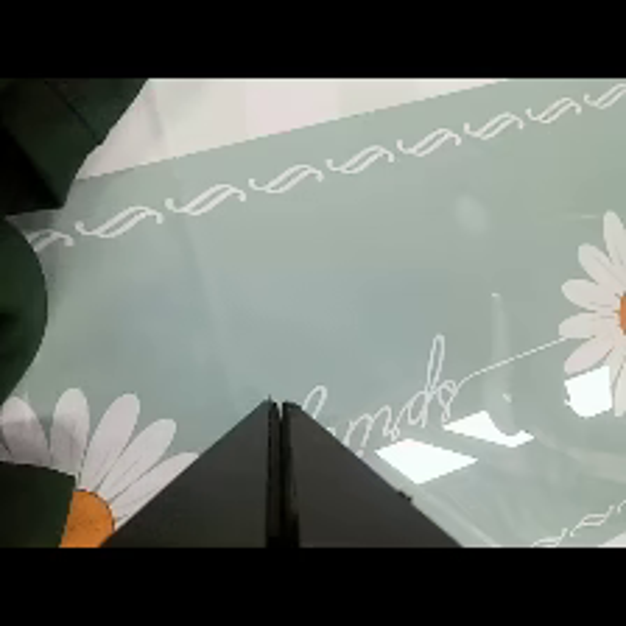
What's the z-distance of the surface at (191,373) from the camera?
It's about 27.2 cm away.
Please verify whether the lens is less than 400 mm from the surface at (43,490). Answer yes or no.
yes
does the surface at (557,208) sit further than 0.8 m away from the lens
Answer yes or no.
no
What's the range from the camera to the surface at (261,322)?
Approximately 28.0 cm.
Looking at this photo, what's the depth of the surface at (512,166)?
It's 31.2 cm away.
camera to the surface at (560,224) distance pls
The surface at (560,224) sits about 32.9 cm away.
